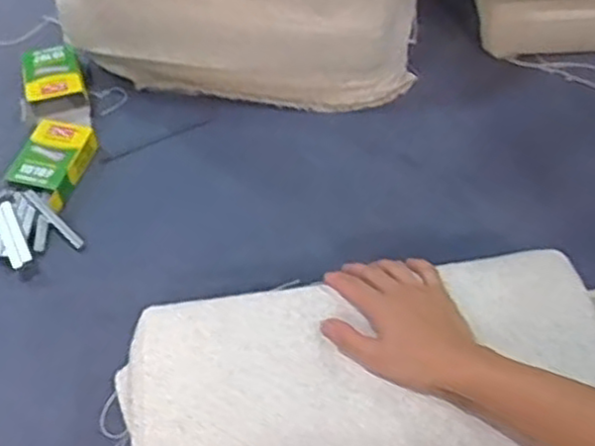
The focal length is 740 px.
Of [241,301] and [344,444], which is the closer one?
[344,444]

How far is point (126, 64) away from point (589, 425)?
80.8cm

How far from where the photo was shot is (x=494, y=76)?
109.2 cm

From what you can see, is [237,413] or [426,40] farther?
[426,40]

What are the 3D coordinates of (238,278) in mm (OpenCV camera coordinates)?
(-70, 66, 876)

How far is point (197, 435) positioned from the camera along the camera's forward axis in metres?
0.661

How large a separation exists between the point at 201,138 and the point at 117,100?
0.173m

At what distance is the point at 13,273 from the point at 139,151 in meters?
0.238

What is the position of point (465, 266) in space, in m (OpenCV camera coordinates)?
(0.173, 0.045, 0.754)

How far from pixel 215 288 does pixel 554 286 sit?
0.378 metres

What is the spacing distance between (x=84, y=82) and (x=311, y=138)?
354 millimetres

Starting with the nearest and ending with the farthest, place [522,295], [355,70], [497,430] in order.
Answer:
[497,430], [522,295], [355,70]

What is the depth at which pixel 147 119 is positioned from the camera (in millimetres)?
1055

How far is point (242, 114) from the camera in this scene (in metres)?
1.026

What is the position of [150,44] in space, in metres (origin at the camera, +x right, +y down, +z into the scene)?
(-0.198, -0.242, 1.010)

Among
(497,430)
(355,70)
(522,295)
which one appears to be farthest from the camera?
(355,70)

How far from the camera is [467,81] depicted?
3.545 feet

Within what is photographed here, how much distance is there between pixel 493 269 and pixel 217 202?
36.1 cm

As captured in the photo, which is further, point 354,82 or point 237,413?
point 354,82

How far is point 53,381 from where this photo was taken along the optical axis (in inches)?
31.93

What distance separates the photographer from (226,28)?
0.967 m

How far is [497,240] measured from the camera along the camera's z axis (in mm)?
893

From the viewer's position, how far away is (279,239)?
898 mm
